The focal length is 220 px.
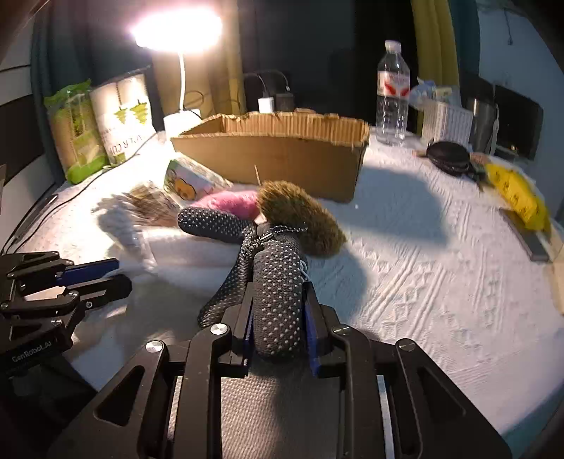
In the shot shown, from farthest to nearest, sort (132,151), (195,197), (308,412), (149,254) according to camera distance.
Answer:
(132,151), (195,197), (149,254), (308,412)

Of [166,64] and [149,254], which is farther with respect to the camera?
[166,64]

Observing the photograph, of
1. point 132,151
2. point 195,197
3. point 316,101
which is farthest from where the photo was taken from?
point 316,101

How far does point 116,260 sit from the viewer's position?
0.457ft

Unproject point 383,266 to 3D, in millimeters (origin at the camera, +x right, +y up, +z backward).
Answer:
(84, -28, -158)

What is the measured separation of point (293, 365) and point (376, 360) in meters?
0.060

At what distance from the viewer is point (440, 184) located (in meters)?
0.253

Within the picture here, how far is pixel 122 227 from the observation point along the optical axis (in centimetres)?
13.5

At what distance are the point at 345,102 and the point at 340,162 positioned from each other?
0.795 m

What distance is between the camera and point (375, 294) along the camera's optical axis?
0.457 ft

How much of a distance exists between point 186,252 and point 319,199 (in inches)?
5.99

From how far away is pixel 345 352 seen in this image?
69mm

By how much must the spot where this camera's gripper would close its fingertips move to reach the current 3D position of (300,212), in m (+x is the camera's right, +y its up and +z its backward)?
(0.014, 0.049, -0.022)

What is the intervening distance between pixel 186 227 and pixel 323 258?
10.5cm

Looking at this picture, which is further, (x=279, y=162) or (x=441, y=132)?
(x=441, y=132)

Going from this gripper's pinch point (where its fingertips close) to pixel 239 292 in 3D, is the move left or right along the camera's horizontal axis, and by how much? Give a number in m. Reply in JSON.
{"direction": "left", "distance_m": 0.025}

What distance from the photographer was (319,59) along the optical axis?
0.668 meters

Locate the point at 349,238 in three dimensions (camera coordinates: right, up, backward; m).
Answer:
(0.062, -0.006, -0.187)

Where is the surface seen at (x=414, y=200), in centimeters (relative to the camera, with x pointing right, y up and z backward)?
(16.6, 3.8, -22.6)

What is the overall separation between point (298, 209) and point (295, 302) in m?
0.072

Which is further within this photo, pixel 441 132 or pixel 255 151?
pixel 441 132

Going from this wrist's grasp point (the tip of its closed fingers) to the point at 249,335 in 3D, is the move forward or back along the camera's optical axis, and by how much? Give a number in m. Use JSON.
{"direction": "back", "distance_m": 0.050}

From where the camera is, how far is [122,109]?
13.60 inches

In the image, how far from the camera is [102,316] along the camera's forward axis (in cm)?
12.7

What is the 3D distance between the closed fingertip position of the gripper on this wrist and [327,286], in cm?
4.0

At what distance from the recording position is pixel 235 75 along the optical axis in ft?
1.768

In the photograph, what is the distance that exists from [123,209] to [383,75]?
0.454m
